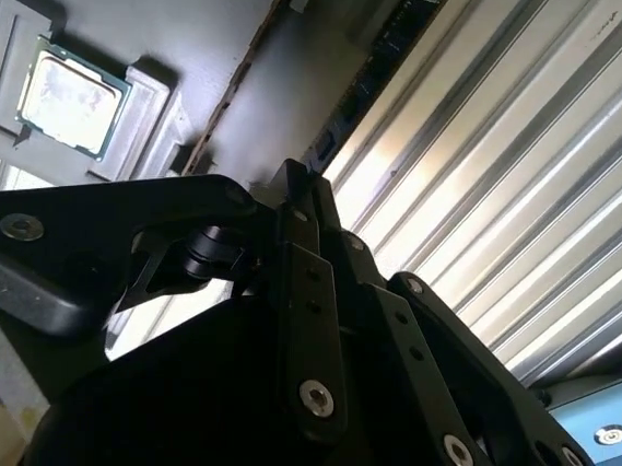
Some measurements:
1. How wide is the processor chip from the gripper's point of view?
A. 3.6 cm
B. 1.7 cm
A. 3.6 cm
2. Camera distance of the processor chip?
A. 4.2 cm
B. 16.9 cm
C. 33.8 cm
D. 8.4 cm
B. 16.9 cm
